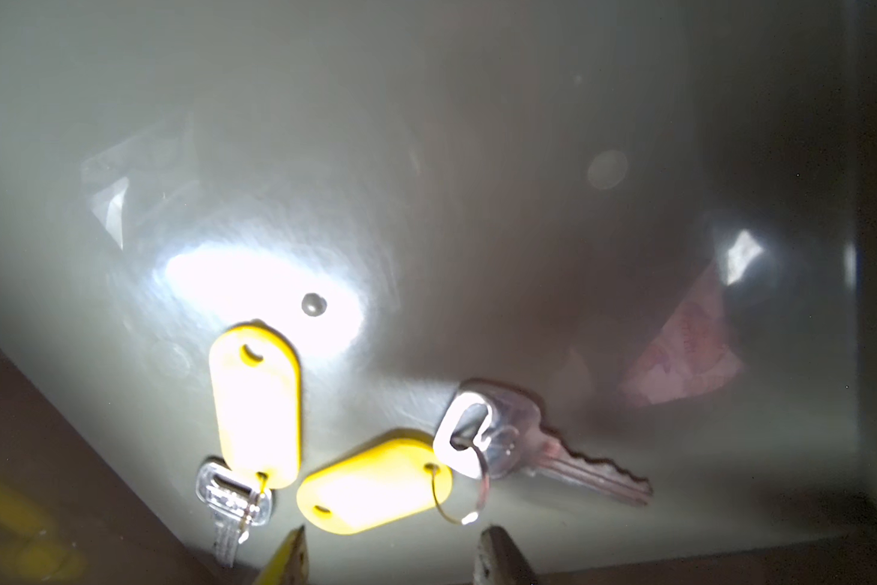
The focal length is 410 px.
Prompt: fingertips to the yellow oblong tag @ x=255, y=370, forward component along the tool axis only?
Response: About 0.020 meters, forward only.

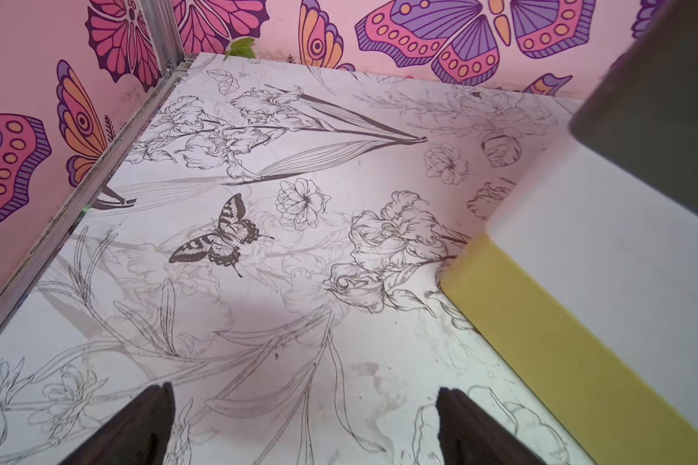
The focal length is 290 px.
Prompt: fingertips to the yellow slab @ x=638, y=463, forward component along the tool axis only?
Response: About 0.030 meters, forward only.

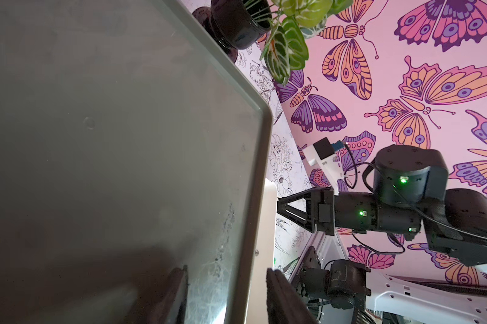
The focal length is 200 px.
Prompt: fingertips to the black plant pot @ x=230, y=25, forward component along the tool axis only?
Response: About 0.300 meters, forward only.

